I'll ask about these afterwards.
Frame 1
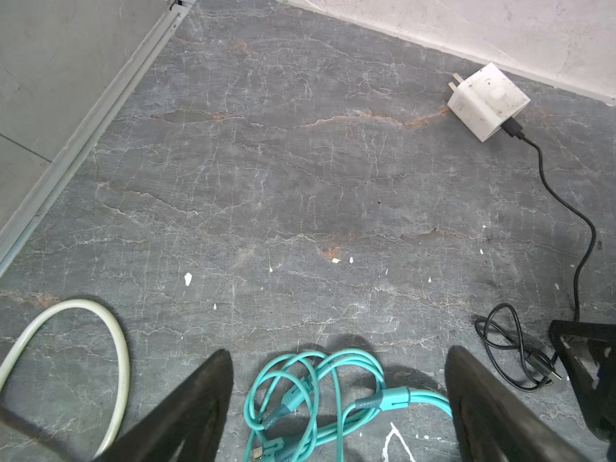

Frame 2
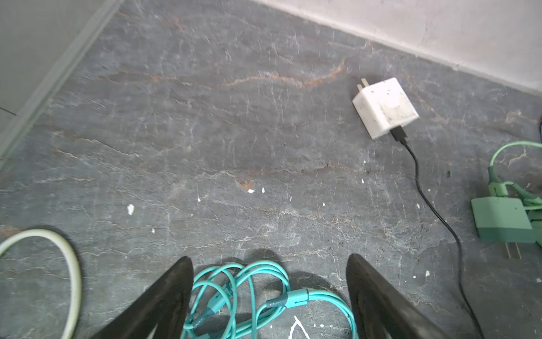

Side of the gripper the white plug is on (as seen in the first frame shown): right
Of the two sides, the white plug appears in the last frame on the right.
